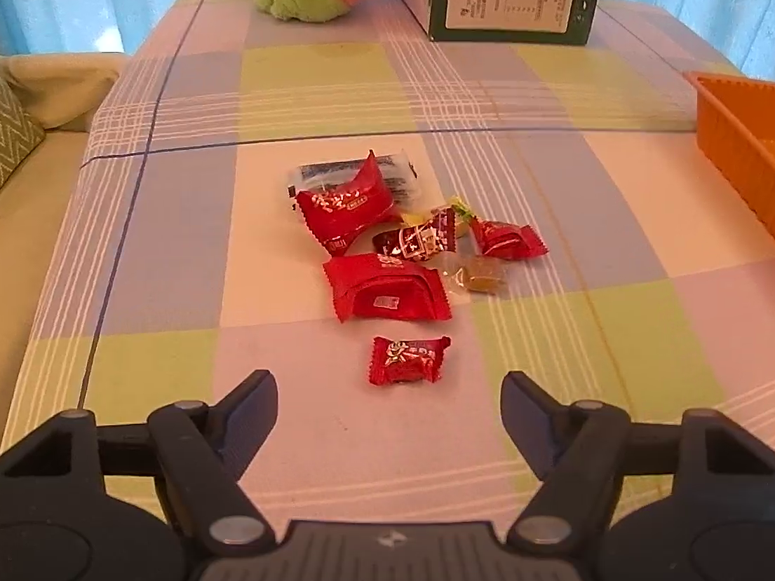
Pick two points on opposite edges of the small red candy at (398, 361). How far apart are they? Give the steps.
Physical size ≈ 3.7 cm
Opposite edges: (369, 361), (443, 361)
Size in pixels = 443 − 369 = 74 px
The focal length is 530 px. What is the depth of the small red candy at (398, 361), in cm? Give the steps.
Depth = focal length × physical size ÷ size in pixels = 530 × 3.7 ÷ 74 = 26.5 cm
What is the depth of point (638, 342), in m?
0.29
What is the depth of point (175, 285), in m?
0.30
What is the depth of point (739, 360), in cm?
28.1
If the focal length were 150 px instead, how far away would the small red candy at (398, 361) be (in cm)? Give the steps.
Depth = focal length × physical size ÷ size in pixels = 150 × 3.7 ÷ 74 = 7.5 cm
